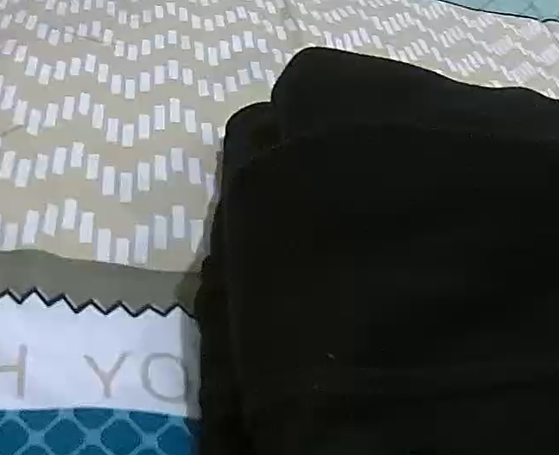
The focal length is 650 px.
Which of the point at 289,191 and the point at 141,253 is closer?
the point at 289,191

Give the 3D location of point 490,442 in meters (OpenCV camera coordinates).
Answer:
(0.050, 0.048, 0.139)

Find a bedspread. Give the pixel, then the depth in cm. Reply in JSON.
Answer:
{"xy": [16, 131], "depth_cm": 25.2}

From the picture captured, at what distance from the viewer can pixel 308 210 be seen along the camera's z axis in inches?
6.69

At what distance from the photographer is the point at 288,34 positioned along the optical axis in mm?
361

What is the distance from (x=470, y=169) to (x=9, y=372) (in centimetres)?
14.7

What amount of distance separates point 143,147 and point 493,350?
17.0 centimetres

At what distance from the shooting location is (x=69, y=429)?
0.17 meters

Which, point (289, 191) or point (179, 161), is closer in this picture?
point (289, 191)

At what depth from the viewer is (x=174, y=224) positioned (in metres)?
0.24

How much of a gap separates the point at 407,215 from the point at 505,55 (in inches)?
11.74

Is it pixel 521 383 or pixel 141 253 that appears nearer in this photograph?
pixel 521 383

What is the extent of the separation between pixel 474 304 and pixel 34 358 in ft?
0.42

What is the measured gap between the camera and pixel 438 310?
0.515ft

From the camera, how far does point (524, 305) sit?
0.16m

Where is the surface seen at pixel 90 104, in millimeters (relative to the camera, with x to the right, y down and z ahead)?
(-83, -56, 278)

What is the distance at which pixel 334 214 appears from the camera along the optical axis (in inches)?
6.67

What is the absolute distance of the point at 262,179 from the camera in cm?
17.7
